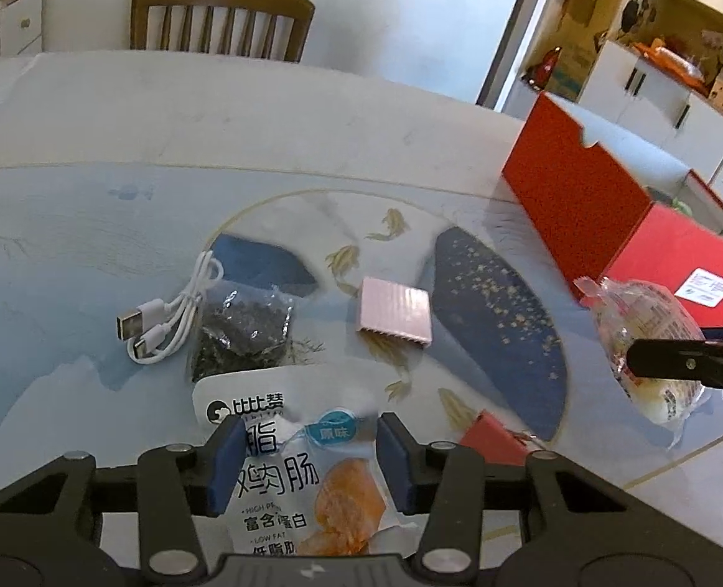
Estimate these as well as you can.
Under 20 in from the camera, the round table at <5, 248>? True or false?
True.
Give me the depth of the red clip at <493, 438>.
8.2 in.
The wooden chair at <223, 21> — depth?
40.0 in.
What's the distance from my viewpoint to point <495, 27>?
47.9 in.
Quick one: depth of point <188, 521>?
2.6 in.
Find the distance between point <646, 354> and the camera.
7.2 in.
What margin of depth does point <555, 59> have over point <170, 485>?
95.3 in.
For this image, determine the depth of point <560, 17>.
99.8 in.
